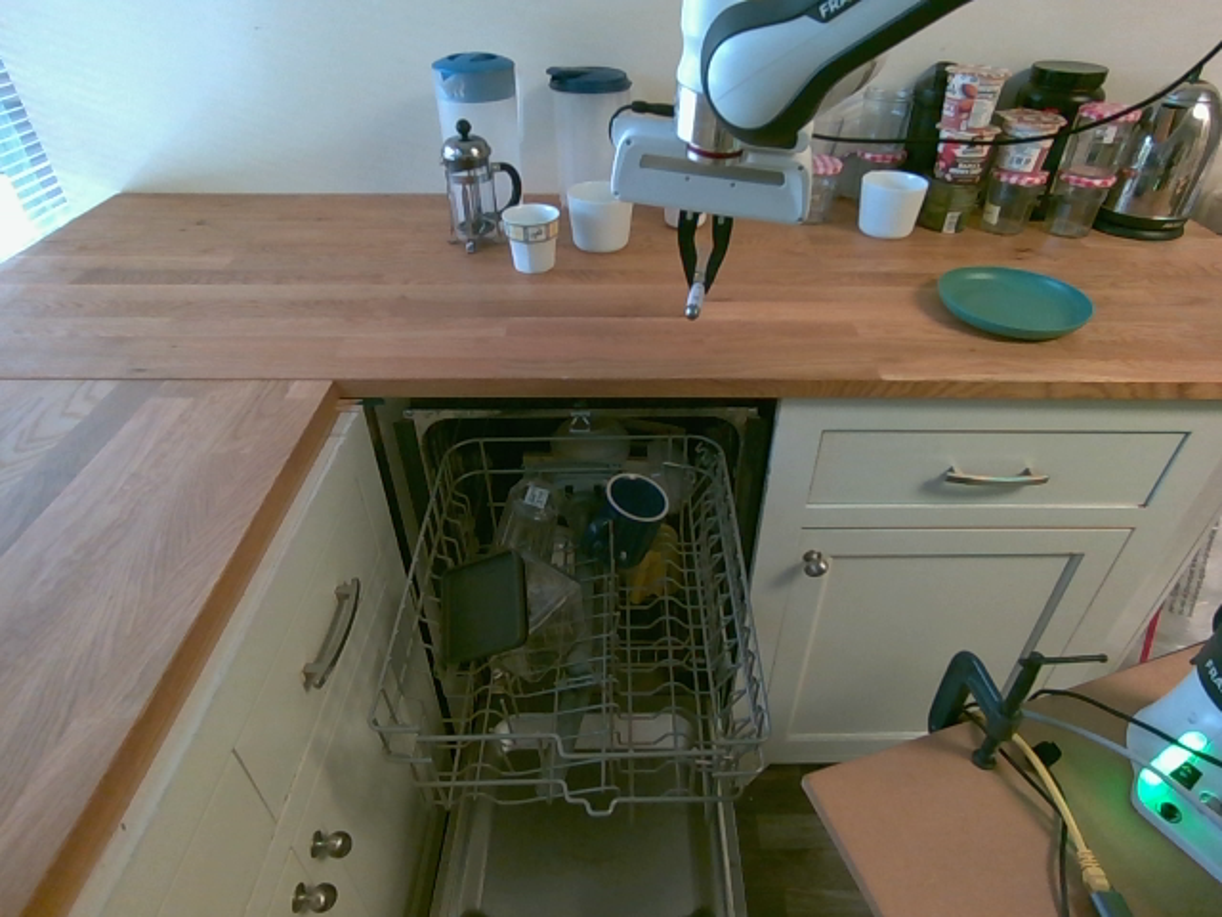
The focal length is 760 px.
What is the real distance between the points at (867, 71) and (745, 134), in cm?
11.8
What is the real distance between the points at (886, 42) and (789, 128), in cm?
8.4
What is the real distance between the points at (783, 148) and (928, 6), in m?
0.22
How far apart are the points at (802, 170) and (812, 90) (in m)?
0.18
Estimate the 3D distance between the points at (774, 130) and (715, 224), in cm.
22.1
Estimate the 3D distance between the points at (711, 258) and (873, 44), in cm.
32.5
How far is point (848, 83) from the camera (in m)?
0.57
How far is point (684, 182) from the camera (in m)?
0.74
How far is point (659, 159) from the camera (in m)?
0.73
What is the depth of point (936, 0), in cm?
46.0
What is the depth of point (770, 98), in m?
0.53
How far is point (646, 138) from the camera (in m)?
0.72
